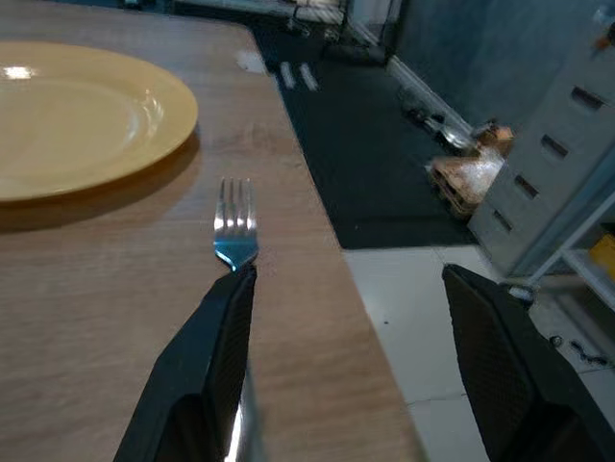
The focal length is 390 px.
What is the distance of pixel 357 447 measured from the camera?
0.127m

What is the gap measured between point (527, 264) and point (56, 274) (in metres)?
1.308

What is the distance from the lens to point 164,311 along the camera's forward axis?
0.499ft

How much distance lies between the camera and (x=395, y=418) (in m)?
0.138

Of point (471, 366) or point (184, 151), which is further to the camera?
point (184, 151)

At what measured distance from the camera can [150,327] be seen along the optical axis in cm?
14.4

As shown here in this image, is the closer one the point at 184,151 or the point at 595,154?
the point at 184,151

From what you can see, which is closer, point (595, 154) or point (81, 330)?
point (81, 330)

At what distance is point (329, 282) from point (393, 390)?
0.054 m

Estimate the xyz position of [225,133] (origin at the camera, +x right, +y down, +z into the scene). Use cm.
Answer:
(-5.6, -6.4, 26.8)

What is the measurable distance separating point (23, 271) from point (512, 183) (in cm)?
131.3

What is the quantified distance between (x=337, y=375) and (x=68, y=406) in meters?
0.088

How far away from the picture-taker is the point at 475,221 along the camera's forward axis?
4.490 ft

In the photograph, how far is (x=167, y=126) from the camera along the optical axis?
9.38 inches

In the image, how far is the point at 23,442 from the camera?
0.113m

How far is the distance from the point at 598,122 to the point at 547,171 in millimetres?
178

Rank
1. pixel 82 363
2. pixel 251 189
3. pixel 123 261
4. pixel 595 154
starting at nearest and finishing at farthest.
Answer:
1. pixel 82 363
2. pixel 123 261
3. pixel 251 189
4. pixel 595 154

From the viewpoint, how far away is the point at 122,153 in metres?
0.215

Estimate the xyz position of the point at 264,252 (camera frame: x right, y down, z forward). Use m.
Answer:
(-0.020, 0.012, 0.186)

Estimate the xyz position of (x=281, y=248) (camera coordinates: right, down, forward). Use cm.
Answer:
(-1.3, 1.1, 19.0)

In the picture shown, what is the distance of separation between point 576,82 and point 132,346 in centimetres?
123.5

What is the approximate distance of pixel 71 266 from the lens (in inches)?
6.36

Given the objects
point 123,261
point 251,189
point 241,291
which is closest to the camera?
point 241,291
